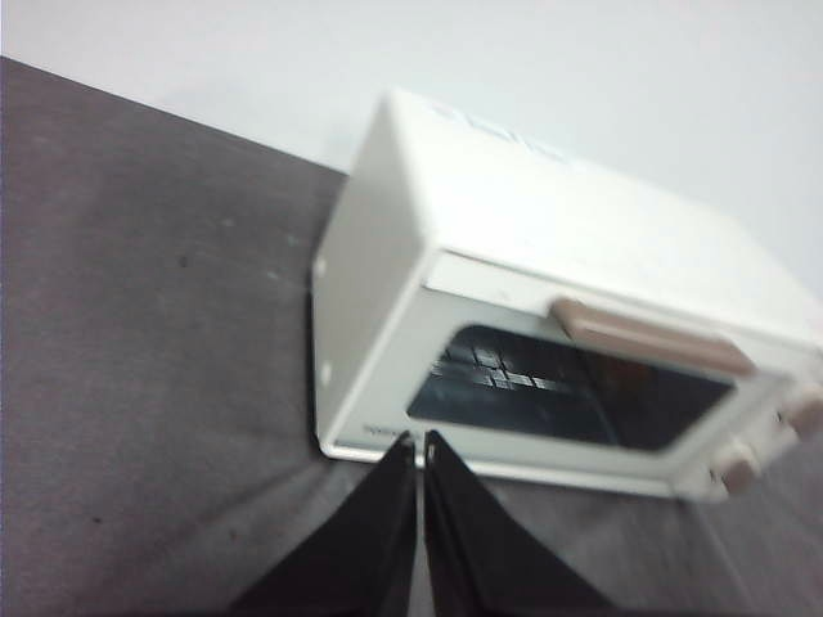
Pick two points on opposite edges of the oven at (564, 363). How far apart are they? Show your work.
True span ≈ 25.6 cm
Opposite edges: (550, 483), (589, 164)
Apparent span = sqrt((589 - 550)^2 + (483 - 164)^2) = 321 px
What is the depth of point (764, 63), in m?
0.69
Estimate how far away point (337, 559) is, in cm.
7.4
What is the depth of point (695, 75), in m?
0.69
